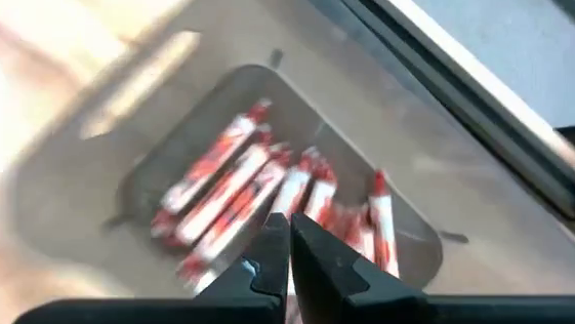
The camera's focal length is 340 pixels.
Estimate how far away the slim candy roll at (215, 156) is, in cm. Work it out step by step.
Physical span ≈ 8.5 cm
Opposite edges: (166, 210), (268, 100)
Apparent span = √((268 - 166)² + (210 - 100)²) = 150 px
Depth = focal length × physical span / apparent span = 340 × 8.5 / 150 = 19.3 cm
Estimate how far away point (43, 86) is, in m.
0.186
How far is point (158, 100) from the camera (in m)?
0.192
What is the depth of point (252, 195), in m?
0.181
